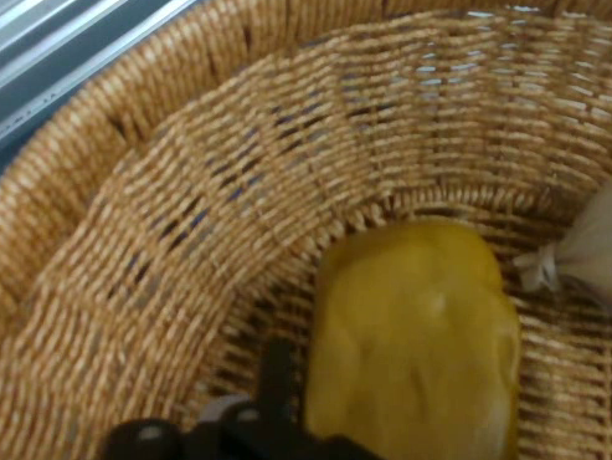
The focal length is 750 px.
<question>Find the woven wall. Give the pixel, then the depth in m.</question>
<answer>(180, 214), 0.214m</answer>
